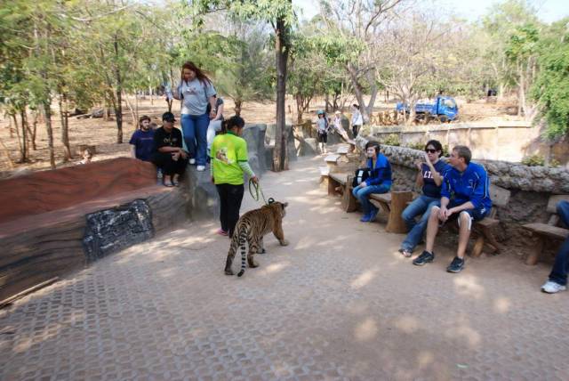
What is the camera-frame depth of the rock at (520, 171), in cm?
500.0
